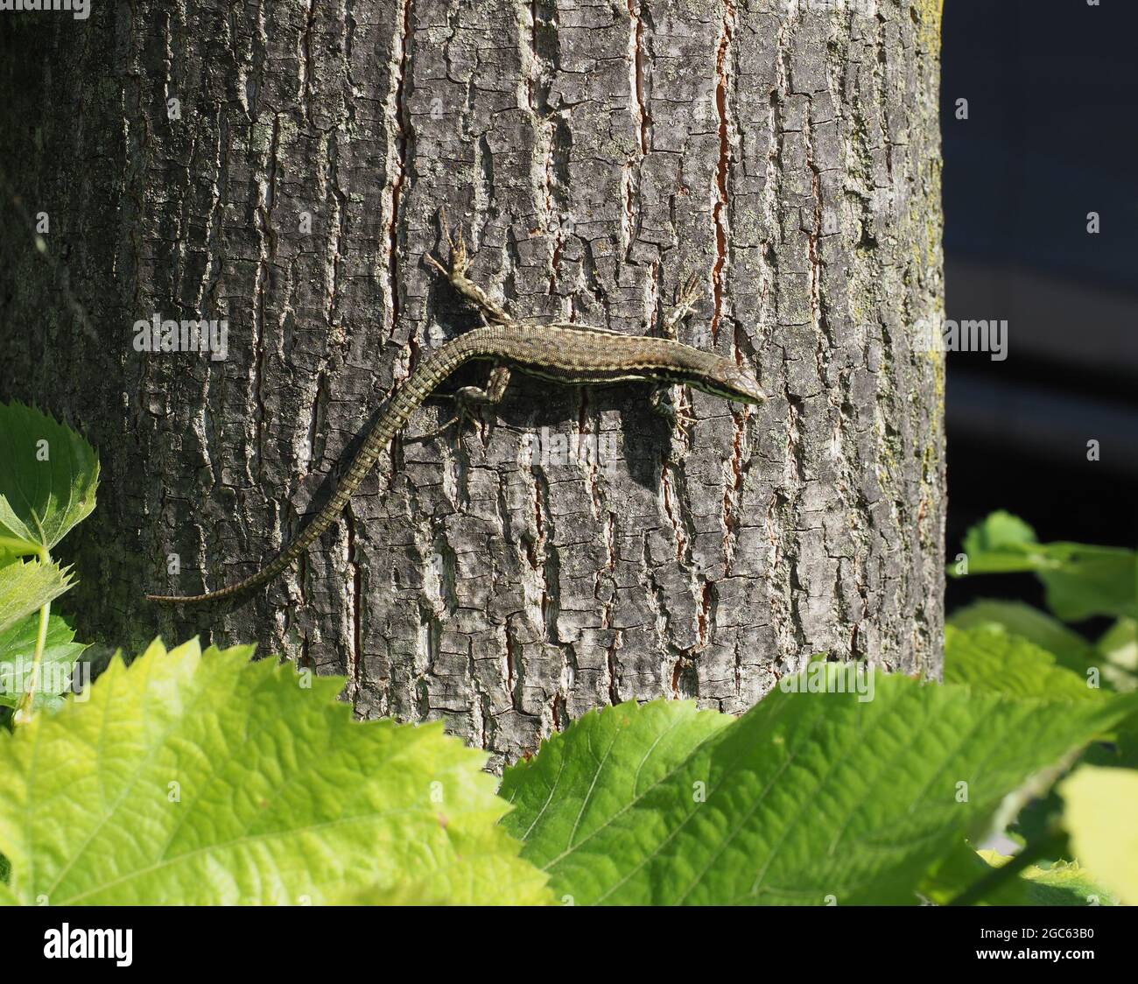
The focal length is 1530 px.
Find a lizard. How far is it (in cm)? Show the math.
Position in the image: (530, 358)
Opposite edges: (147, 595), (693, 304)
Span in the image = √((693 - 147)² + (595 - 304)²) = 619 px
Physical span ≈ 13.5 cm
Distance = focal length × physical span / span in the image = 1530 × 13.5 / 619 = 33.4 cm
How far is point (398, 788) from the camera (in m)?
0.236
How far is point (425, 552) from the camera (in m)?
0.339
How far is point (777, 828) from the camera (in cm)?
23.2
